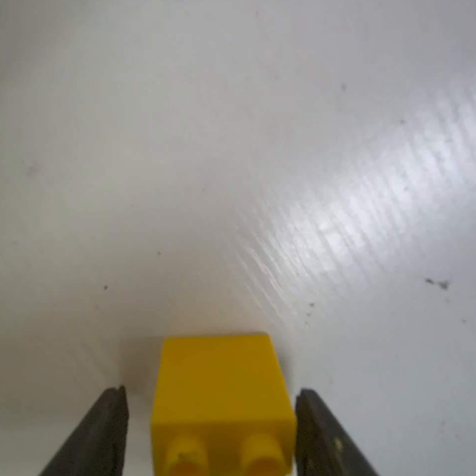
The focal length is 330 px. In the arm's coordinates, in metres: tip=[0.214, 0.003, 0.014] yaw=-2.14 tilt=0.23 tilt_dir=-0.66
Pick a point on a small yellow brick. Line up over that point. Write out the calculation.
Small yellow brick: at (223, 414)
Spot straight below the gripper: (211, 406)
Offset right in the image ≈ 0.002 m
Offset up in the image ≈ 0.015 m, ignoring height (the point only appears below the landing spot because of the viewpoint)
Image right, in the arm's axes = (cos(yaw), sin(yaw)) = (cos(-2.14), sin(-2.14)) = (-0.539, -0.842)
Image up, in the arm's axes = (-sin(yaw), cos(yaw)) = (0.842, -0.539)
Move = offset right · image right + offset up · image up = 0.002 · (-0.539, -0.842) + 0.015 · (0.842, -0.539) = (0.012, -0.010) m
Target = tip + move = (0.214, 0.003) + (0.012, -0.010) = (0.226, -0.007) m
Distance to move = √(0.012² + (-0.010)²) = 0.016 m
Lined up before moving (within 0.02 m)? 0.016 < 0.02, so yes
